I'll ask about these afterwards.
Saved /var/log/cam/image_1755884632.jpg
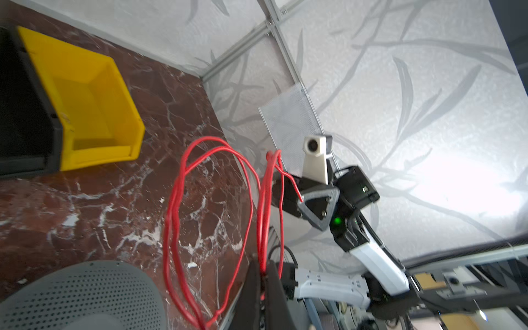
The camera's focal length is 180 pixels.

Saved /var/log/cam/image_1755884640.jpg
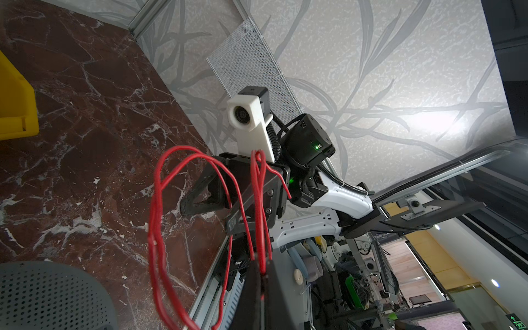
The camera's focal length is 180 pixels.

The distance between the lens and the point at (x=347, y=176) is 0.770 m.
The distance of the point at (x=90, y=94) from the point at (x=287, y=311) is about 0.573 m.
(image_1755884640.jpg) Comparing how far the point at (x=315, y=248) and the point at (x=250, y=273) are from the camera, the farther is the point at (x=315, y=248).
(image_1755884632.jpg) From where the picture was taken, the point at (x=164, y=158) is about 0.478 m away.
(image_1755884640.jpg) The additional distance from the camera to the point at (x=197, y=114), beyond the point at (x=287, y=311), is 0.721 m.
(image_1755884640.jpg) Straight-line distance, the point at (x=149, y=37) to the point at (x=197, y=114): 0.314 m.
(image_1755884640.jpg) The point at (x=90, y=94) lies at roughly 0.421 m from the camera.
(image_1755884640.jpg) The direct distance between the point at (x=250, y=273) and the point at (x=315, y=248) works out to 1.024 m.
